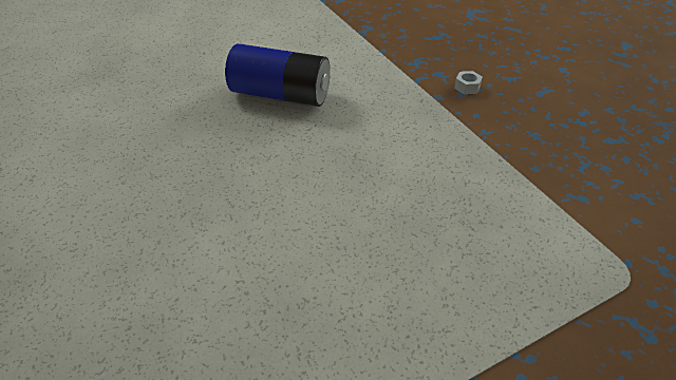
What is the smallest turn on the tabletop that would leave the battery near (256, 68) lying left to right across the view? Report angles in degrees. 17 degrees.
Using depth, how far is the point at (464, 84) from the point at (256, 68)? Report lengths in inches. 4.4 inches.
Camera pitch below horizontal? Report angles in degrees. 45 degrees.
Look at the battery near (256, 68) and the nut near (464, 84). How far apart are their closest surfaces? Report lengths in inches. 2.7 inches.
